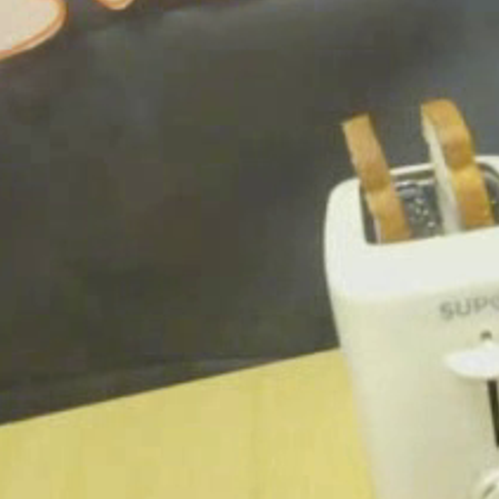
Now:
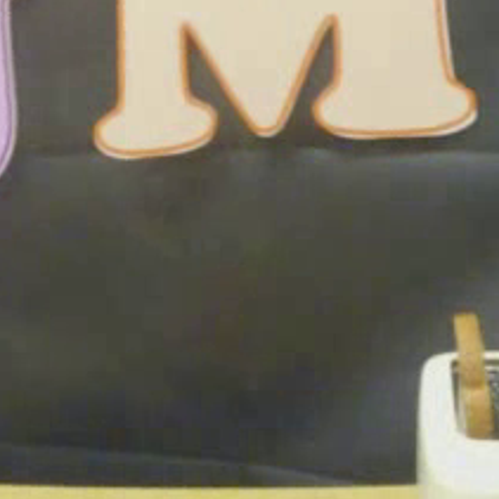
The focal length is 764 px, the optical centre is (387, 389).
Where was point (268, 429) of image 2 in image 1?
[201, 321]
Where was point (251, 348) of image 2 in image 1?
[160, 237]
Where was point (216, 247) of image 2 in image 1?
[95, 136]
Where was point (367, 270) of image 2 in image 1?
[263, 126]
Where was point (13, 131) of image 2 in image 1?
out of view
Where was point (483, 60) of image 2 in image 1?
out of view
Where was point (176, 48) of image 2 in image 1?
out of view
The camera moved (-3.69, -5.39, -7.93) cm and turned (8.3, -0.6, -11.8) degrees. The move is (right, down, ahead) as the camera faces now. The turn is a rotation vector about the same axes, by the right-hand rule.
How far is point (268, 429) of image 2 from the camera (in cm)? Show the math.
In image 1: (201, 321)
Lens distortion: too large to triangulate
Depth by eye ≈ 81.6 cm
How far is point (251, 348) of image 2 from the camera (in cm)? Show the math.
In image 1: (160, 237)
Lens distortion: too large to triangulate
Depth by eye ≈ 78.1 cm
